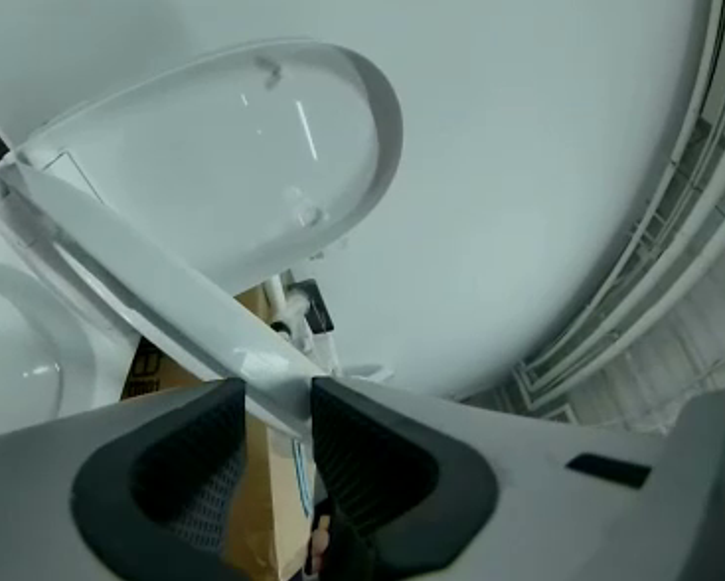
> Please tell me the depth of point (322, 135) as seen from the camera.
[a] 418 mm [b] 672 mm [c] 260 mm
[a] 418 mm
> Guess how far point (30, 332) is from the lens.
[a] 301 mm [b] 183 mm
[a] 301 mm
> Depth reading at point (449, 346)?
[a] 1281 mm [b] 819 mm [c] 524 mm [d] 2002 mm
[d] 2002 mm
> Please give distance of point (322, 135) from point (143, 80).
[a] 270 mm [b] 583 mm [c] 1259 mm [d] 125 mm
[a] 270 mm
